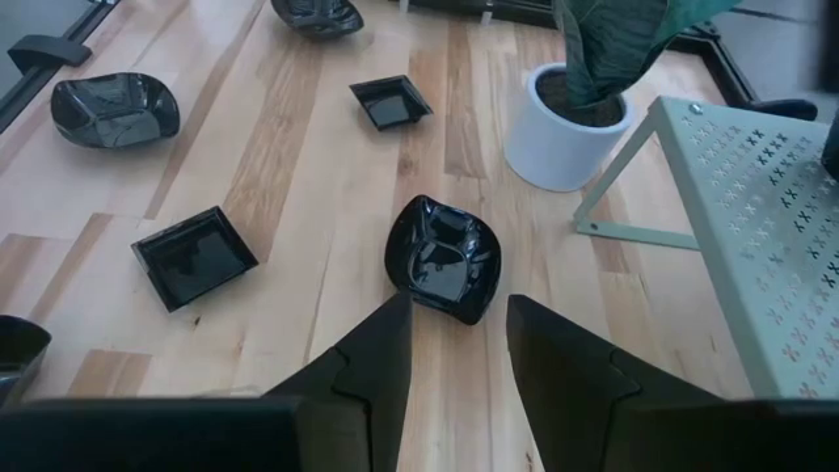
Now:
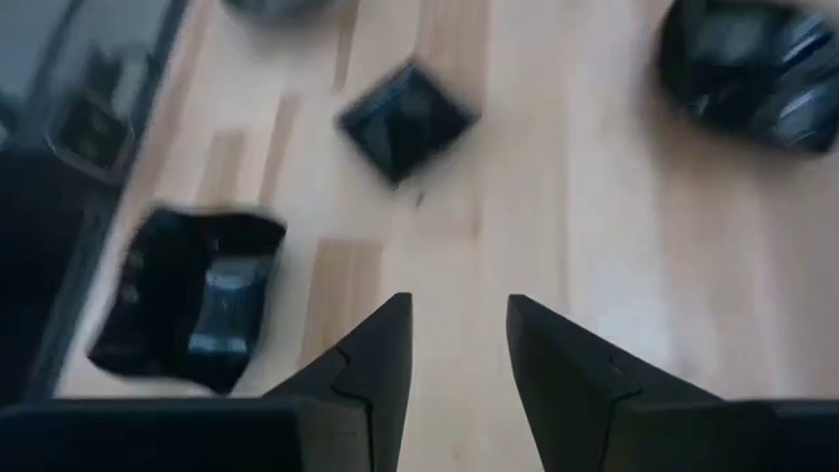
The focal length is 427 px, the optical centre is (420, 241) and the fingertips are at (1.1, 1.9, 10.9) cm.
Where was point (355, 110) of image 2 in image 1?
[158, 240]
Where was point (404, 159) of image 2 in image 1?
[189, 288]
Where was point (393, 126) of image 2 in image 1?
[188, 259]
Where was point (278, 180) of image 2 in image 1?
[62, 293]
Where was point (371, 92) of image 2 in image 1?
[175, 228]
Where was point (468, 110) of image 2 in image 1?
[253, 257]
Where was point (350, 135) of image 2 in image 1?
[147, 260]
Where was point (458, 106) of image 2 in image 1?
[244, 253]
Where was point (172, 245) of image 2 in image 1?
out of view
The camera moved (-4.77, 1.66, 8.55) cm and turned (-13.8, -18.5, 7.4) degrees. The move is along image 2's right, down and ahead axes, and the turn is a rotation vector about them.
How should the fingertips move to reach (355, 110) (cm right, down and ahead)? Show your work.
Match in image 1: (158, 240)
Lens distortion: small
Corrected for the turn = (158, 240) rotated by (13.8, 18.5, -7.4) degrees = (314, 164)
Disparity in y = 164 - 110 = 54 px
Pixels from centre = 164 - 241 = -77 px
Depth = (focal length * move down - pixels from centre * move ahead) / disparity = (427 * 1.66 - (-77) * 8.55) / 54 = (708.82 - (-658.35)) / 54 = 1367.17 / 54 = 25.3 cm
Right of the camera = (x - centre x) * depth / focal length = (355 - 420) * 25.3 / 427 = -3.9 cm
Down from the camera = (y - centre y) * depth / focal length = (110 - 241) * 25.3 / 427 = -7.8 cm
From the fingertips = (right, down, depth) - fingertips = (-3.9, -7.8, 25.3) - (1.1, 1.9, 10.9) = (-5.0, -9.7, 14.4) cm
Between the fingers? no
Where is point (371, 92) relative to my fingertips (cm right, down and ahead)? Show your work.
Match in image 1: (175, 228)
Lens distortion: small
Corrected for the turn = (175, 228) rotated by (13.8, 18.5, -7.4) degrees = (324, 150)
Disparity in y = 150 - 92 = 58 px
Pixels from centre = 150 - 241 = -91 px
Depth = (focal length * move down - pixels from centre * move ahead) / disparity = (427 * 1.66 - (-91) * 8.55) / 58 = (708.82 - (-778.05)) / 58 = 1486.87 / 58 = 25.6 cm
Right of the camera = (x - centre x) * depth / focal length = (371 - 420) * 25.6 / 427 = -2.9 cm
Down from the camera = (y - centre y) * depth / focal length = (92 - 241) * 25.6 / 427 = -8.9 cm
From the fingertips = (right, down, depth) - fingertips = (-2.9, -8.9, 25.6) - (1.1, 1.9, 10.9) = (-4.0, -10.8, 14.7) cm
Between the fingers? no
